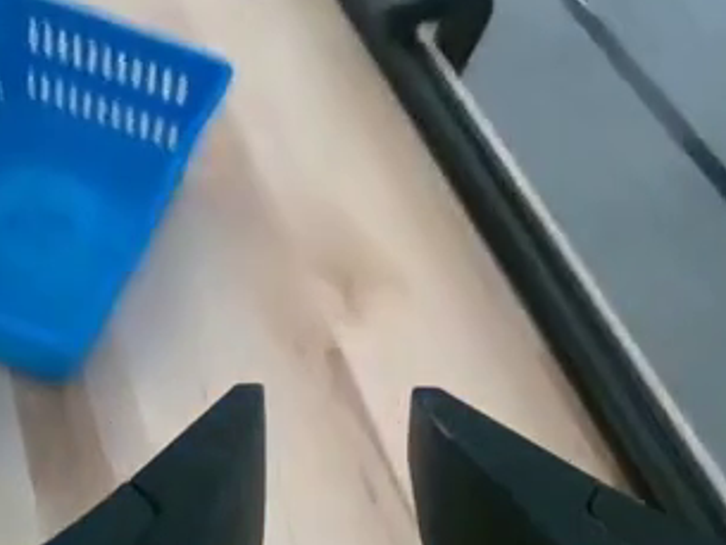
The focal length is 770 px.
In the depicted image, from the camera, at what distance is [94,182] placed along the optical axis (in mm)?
335

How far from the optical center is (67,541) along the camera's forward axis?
6.0 centimetres

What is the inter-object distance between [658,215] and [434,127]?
4.821 feet

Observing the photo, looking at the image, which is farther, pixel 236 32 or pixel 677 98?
pixel 677 98

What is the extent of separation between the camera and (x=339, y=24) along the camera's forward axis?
45.2 centimetres

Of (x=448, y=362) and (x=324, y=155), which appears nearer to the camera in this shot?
(x=448, y=362)

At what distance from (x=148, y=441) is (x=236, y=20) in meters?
0.26

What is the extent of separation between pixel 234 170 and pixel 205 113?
65 millimetres

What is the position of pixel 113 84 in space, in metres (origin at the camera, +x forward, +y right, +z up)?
(0.336, -0.113, 0.084)

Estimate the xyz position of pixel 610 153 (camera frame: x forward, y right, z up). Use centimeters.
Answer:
(183.2, 55.0, 26.9)

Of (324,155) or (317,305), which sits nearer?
(317,305)

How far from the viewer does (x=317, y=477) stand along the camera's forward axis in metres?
0.29

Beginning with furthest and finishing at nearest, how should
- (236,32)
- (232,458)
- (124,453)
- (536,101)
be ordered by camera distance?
(536,101)
(236,32)
(124,453)
(232,458)

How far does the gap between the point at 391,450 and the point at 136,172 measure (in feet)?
0.55

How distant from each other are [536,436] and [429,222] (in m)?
0.11

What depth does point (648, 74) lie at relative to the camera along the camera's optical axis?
80.89 inches

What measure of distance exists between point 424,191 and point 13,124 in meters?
0.20

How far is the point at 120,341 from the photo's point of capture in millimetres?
298

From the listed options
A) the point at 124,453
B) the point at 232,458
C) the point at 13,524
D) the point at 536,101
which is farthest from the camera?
the point at 536,101

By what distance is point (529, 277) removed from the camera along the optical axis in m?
0.37

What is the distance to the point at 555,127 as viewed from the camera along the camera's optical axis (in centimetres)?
183.0

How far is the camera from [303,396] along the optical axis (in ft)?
1.01

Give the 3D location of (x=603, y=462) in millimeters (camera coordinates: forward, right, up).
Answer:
(332, 98, -79)
